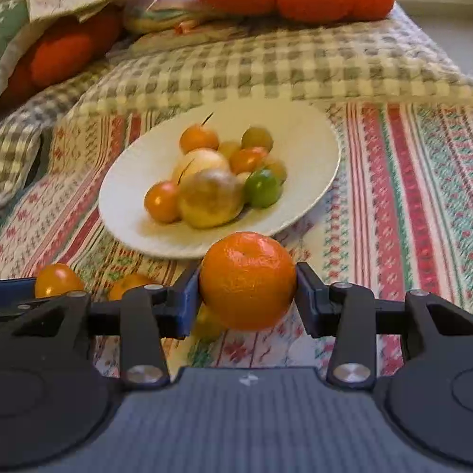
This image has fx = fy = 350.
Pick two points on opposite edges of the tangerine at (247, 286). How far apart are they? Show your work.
Actual size: about 3.7 cm
Opposite edges: (247, 232), (247, 331)
Size in pixels = 331 - 232 = 99 px
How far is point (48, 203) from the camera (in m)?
0.39
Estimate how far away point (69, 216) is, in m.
0.36
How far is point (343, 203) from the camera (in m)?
0.29
